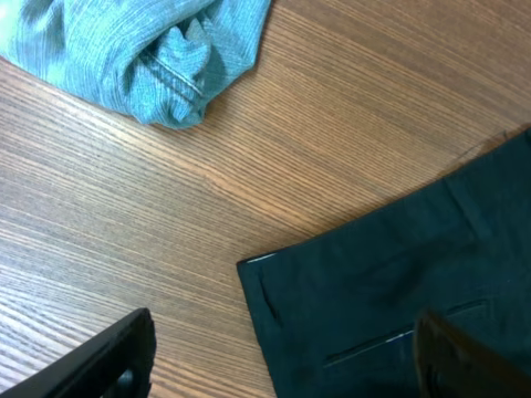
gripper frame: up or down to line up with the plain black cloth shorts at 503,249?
down
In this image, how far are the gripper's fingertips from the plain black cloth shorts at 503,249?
250 mm
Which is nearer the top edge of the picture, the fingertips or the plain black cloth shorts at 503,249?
the plain black cloth shorts at 503,249
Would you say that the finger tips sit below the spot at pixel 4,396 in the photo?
no
